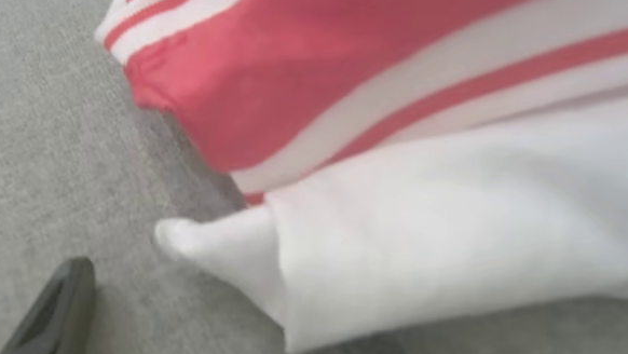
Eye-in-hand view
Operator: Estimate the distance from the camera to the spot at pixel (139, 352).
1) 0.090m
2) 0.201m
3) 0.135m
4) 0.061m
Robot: 1
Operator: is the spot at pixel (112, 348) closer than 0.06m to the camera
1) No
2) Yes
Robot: 1
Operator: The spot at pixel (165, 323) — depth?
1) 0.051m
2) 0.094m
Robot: 2
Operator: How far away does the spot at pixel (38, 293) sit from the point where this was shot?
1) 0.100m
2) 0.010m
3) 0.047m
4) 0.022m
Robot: 1
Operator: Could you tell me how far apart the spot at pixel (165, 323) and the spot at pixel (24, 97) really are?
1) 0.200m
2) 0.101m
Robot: 2
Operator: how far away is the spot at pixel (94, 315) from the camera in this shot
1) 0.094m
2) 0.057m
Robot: 1
